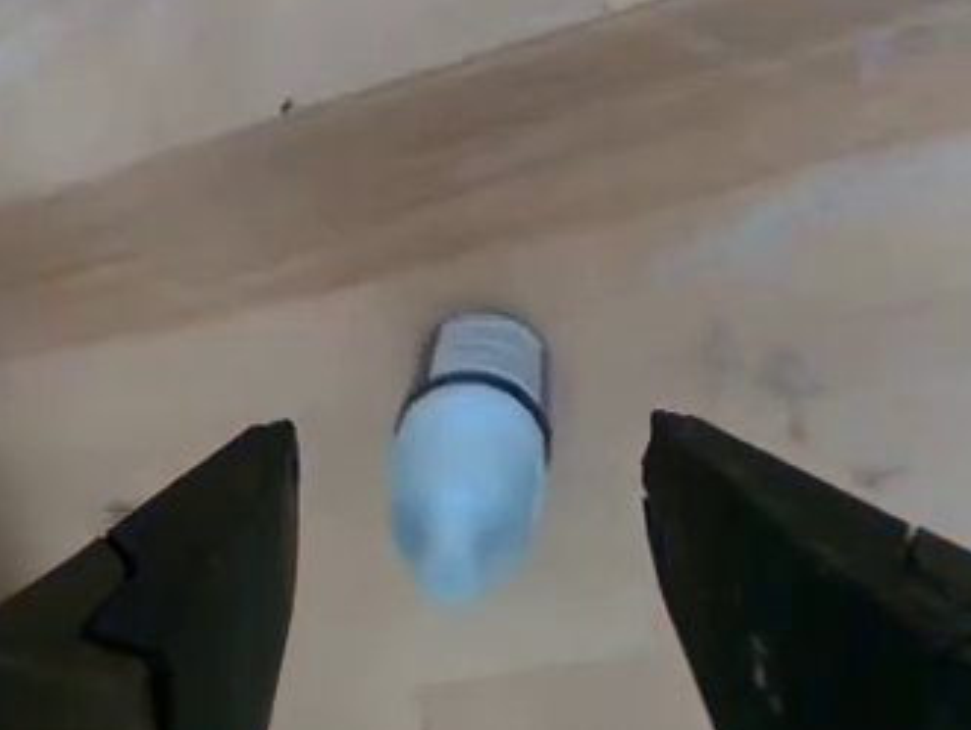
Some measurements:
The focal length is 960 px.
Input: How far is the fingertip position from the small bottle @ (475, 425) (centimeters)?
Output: 0.2 cm.
